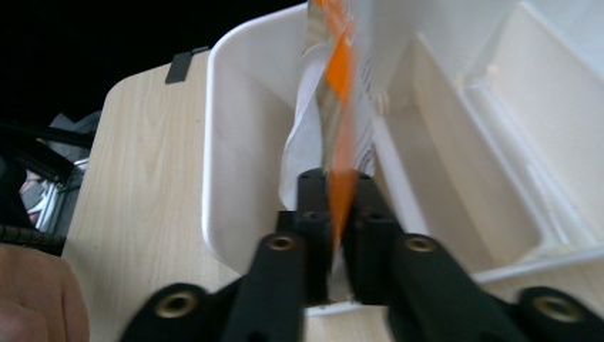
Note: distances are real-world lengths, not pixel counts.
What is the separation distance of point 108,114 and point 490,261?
1.149 feet

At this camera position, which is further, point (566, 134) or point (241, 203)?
point (566, 134)

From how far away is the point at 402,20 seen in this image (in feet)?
0.582

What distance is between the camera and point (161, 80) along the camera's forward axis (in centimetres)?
32.3

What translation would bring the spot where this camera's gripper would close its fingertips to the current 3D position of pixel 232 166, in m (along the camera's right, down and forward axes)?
(-0.040, -0.009, 0.030)

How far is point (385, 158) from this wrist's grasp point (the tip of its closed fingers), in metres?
0.107

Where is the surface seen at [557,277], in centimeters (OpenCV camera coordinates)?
(12.7, 5.3, 15.3)

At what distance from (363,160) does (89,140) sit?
4.562ft

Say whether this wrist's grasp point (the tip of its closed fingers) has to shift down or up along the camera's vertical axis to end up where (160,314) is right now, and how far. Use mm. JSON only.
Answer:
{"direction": "down", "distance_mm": 19}

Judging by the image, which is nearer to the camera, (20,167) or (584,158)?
(584,158)

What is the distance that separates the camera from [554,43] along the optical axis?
156mm

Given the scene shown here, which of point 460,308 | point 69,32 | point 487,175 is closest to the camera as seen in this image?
point 460,308

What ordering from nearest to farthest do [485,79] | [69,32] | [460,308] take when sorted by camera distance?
[460,308] < [485,79] < [69,32]

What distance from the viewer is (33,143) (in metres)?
1.141

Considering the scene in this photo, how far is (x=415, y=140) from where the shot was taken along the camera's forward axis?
0.210 metres

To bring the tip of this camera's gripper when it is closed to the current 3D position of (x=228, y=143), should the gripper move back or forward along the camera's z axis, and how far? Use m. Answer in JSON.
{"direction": "forward", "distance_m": 0.032}

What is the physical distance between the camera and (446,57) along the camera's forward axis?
20.3cm

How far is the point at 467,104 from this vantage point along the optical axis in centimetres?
21.3

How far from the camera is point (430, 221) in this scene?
180 mm

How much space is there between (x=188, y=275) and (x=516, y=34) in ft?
0.821

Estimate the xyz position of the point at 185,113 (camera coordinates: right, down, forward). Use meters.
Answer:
(-0.107, -0.053, 0.287)

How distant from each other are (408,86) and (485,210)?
0.094m

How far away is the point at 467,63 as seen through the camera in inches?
8.20

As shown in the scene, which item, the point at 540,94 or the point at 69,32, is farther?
the point at 69,32

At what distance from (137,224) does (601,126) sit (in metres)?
0.285

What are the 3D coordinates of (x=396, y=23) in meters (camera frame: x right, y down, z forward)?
(0.055, -0.085, 0.178)

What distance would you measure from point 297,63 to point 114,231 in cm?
18.5
